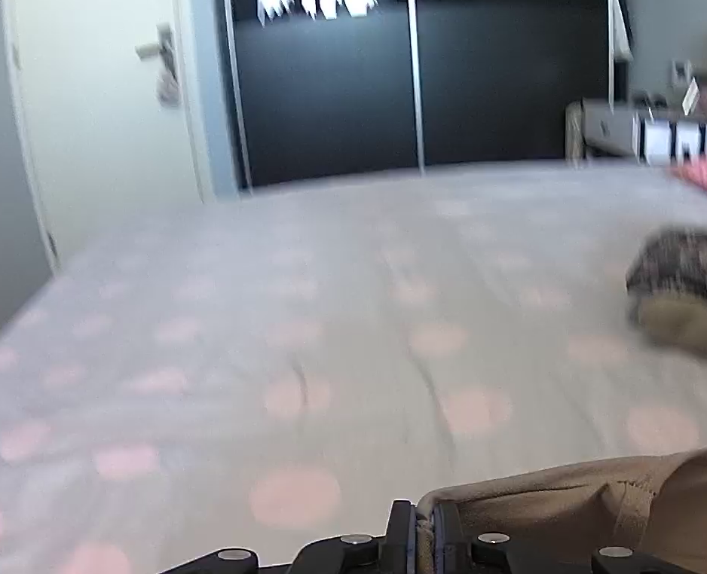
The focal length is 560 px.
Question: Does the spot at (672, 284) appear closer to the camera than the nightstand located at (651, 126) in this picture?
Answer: Yes.

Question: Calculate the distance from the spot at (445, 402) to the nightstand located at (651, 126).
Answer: 158 cm

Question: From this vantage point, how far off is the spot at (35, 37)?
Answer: It's roughly 201 cm from the lens.

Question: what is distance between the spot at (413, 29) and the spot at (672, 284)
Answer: Close to 199 cm.

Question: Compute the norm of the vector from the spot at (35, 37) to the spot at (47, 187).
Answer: My estimate is 70 cm.

